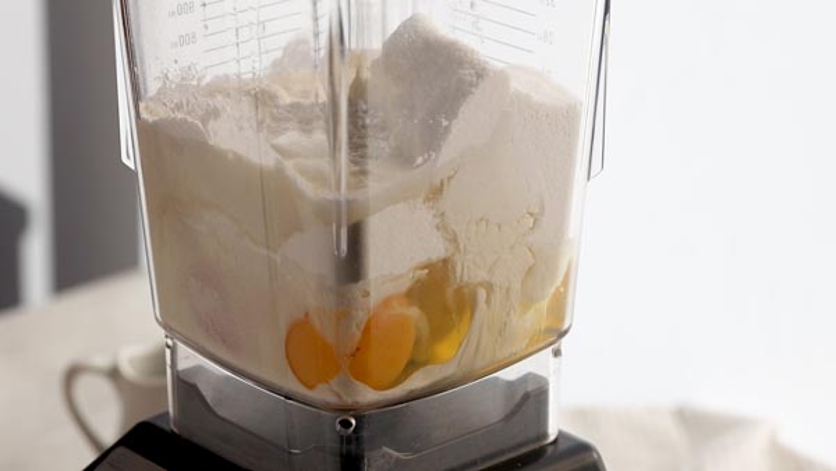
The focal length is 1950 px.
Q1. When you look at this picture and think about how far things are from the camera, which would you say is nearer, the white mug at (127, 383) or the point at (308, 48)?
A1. the point at (308, 48)

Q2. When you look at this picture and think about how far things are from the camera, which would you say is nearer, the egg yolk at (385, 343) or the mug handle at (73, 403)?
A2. the egg yolk

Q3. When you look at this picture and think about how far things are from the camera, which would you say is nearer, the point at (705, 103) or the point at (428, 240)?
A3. the point at (428, 240)

